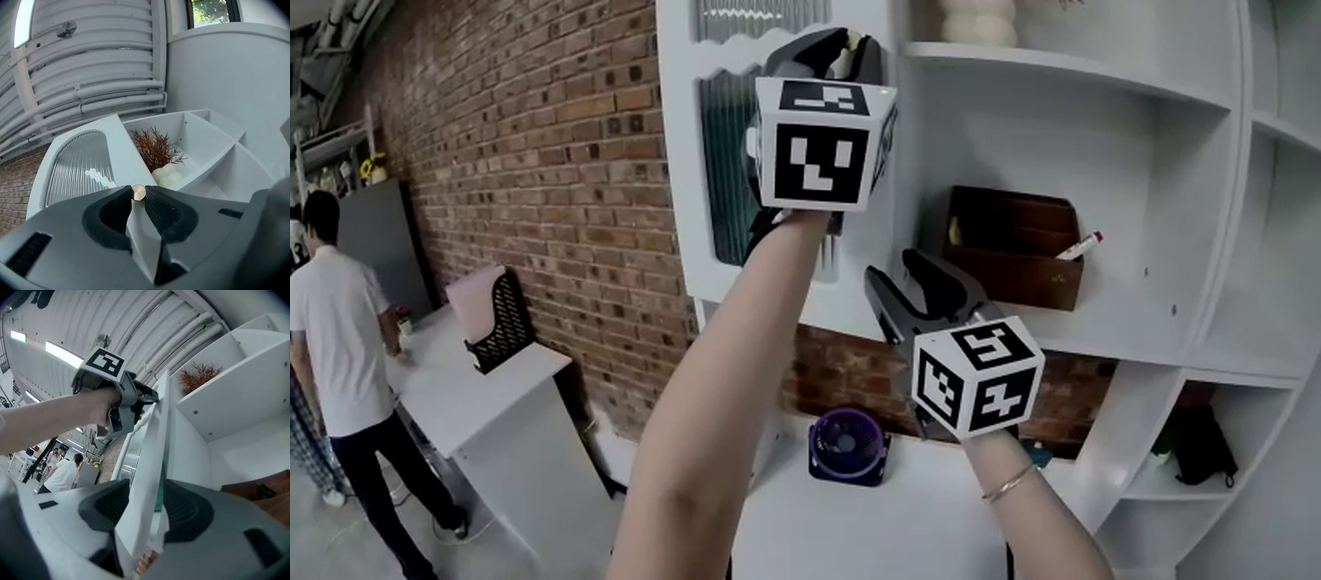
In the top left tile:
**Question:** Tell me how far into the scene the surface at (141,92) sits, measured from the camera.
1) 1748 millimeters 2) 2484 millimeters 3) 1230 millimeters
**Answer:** 3

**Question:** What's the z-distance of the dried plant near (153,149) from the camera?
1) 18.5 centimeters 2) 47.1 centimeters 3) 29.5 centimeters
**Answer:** 3

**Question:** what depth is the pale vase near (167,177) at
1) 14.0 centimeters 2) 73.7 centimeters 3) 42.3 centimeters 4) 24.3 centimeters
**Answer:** 4

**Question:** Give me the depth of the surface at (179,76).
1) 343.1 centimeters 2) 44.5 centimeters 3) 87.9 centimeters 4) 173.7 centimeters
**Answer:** 3

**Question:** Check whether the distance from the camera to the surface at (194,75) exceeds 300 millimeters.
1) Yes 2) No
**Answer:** 1

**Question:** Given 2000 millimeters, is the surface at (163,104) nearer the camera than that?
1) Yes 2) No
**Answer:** 1

